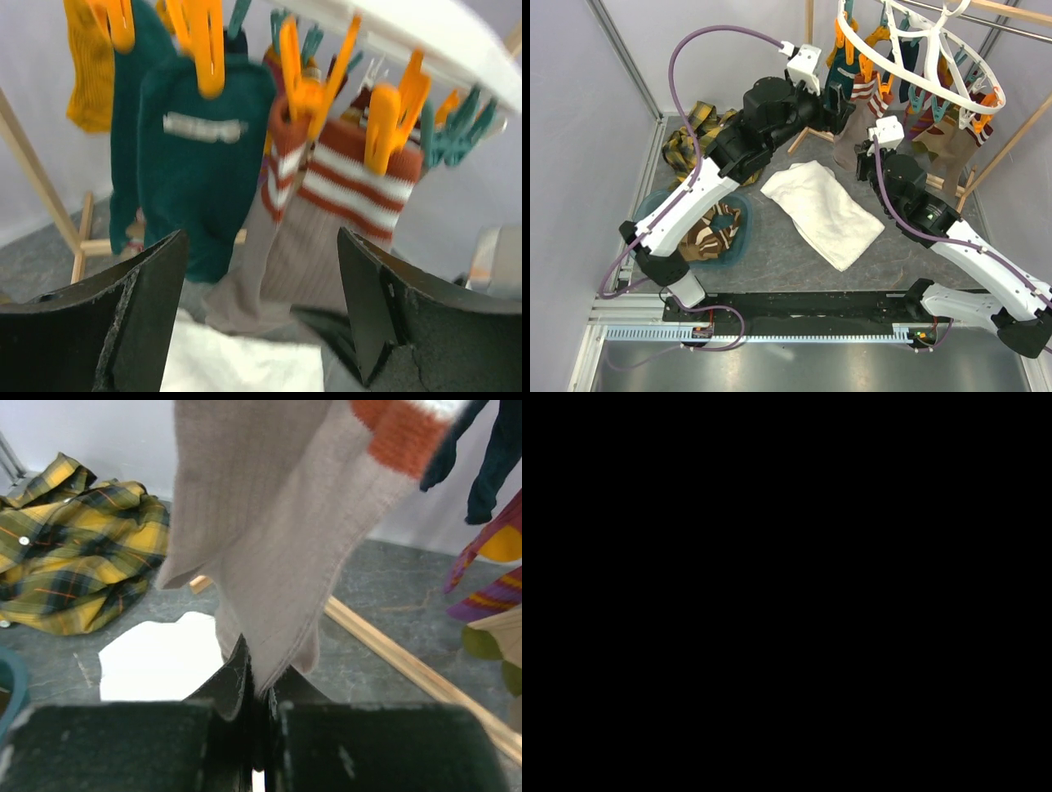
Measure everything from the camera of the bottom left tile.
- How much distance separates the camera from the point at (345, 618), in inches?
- It's about 20.7 inches away.
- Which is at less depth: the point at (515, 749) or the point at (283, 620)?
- The point at (283, 620) is the nearer one.
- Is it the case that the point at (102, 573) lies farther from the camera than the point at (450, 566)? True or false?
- false
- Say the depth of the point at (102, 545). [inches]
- 22.3 inches from the camera.
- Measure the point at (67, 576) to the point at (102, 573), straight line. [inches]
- They're about 2.0 inches apart.
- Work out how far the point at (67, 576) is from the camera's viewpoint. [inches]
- The depth is 19.7 inches.
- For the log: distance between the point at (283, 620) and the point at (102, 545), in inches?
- The distance is about 21.7 inches.
